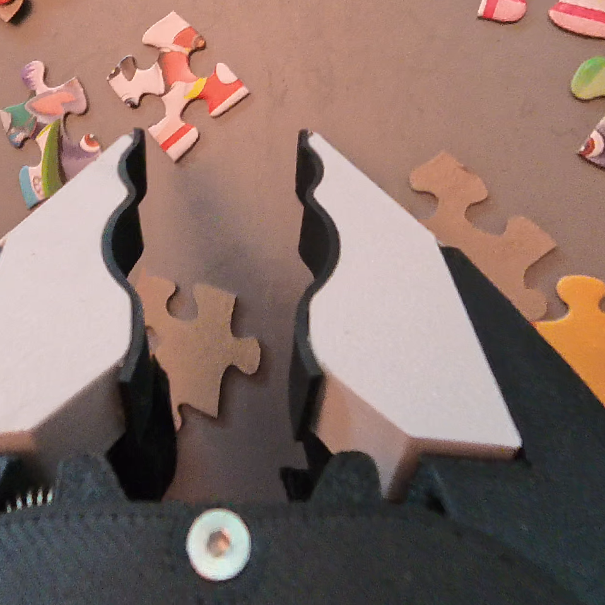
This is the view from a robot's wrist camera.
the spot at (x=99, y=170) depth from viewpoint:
10.5 cm.
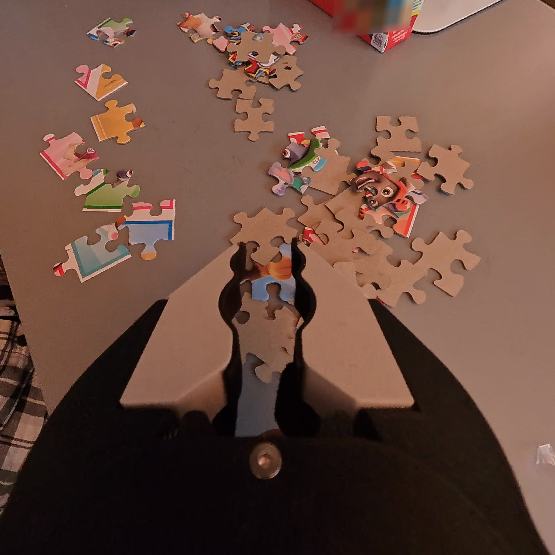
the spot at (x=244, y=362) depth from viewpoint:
17.1 cm.
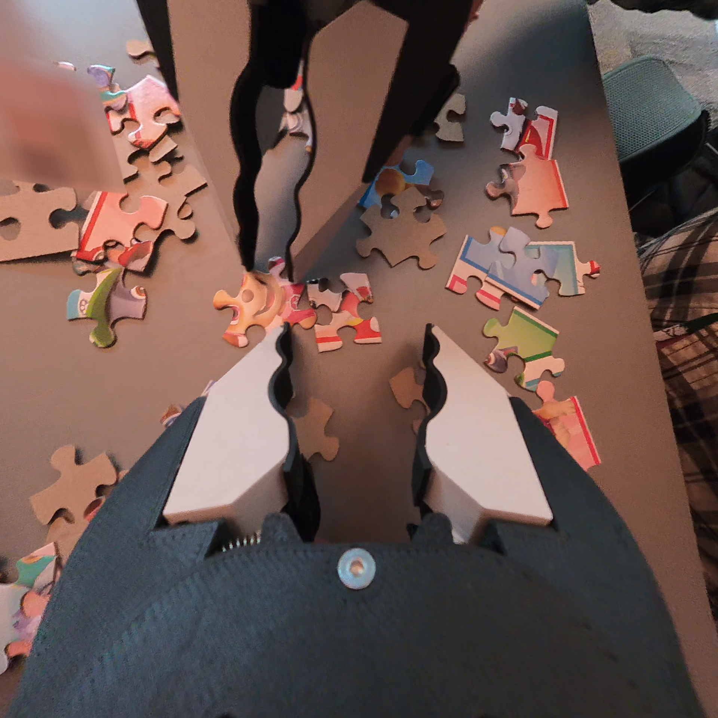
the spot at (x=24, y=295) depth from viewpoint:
14.3 cm.
